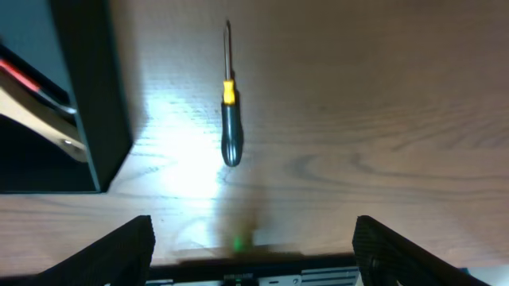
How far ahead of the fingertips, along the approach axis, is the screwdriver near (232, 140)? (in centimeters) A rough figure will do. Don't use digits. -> Eighteen centimetres.
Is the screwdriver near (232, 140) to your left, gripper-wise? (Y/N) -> Y.
